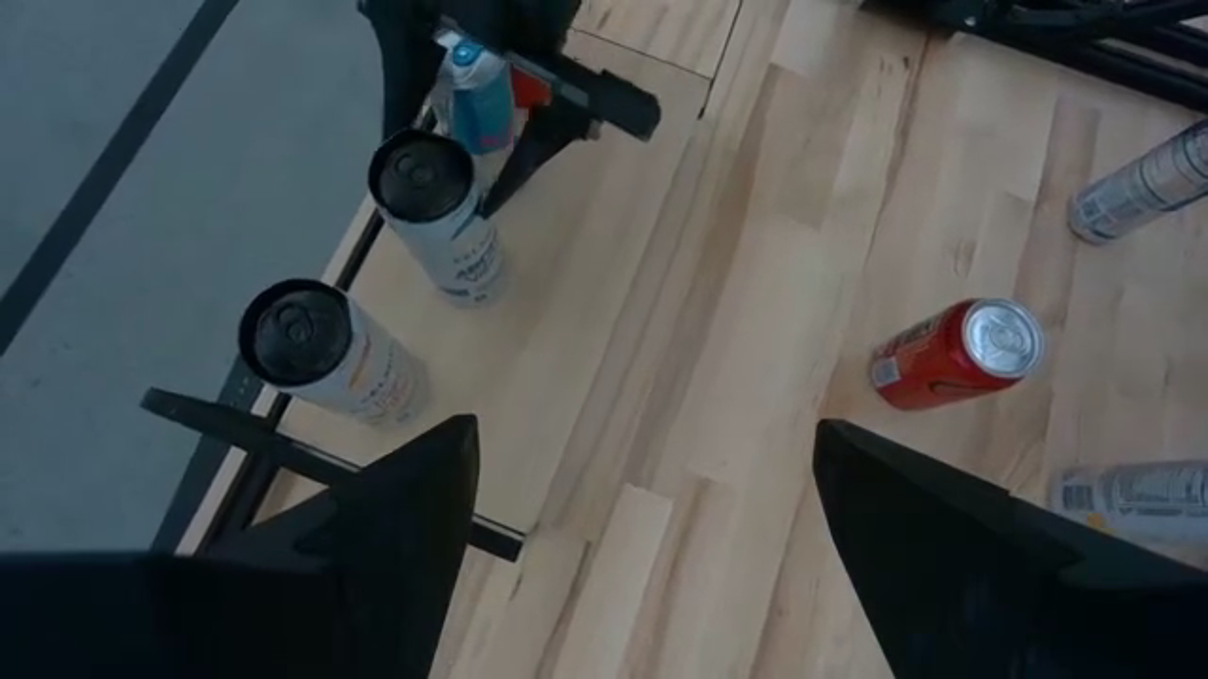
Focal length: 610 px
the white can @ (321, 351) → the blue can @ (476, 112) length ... 7.4 inches
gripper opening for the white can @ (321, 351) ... 2.2 inches
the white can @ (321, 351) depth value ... 11.4 inches
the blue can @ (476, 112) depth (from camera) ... 15.3 inches
